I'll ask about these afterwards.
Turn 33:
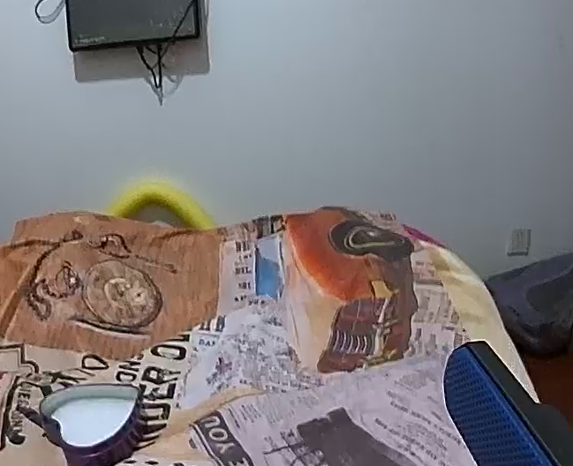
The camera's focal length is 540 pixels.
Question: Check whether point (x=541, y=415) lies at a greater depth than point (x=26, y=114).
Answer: no

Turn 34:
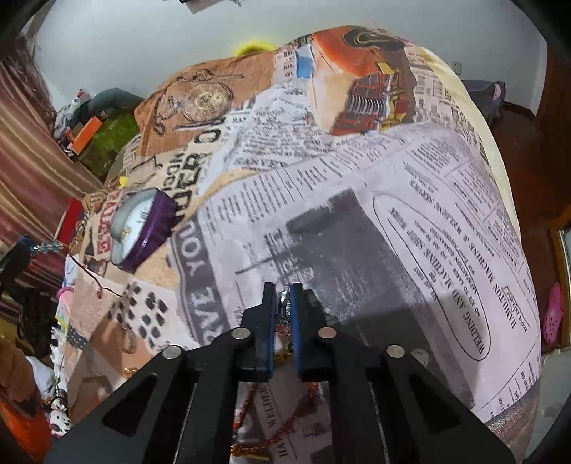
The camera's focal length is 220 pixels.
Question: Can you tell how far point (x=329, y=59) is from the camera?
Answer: 38.2 cm

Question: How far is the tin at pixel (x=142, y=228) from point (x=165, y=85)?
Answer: 50.3 cm

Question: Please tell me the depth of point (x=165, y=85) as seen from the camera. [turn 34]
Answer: 44.2 cm

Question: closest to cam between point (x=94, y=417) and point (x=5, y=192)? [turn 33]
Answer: point (x=94, y=417)

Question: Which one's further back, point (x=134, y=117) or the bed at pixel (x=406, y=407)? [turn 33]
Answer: point (x=134, y=117)

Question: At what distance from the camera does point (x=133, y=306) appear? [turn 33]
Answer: 82.7 cm

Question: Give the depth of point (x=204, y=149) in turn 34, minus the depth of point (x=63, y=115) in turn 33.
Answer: -130.8 cm

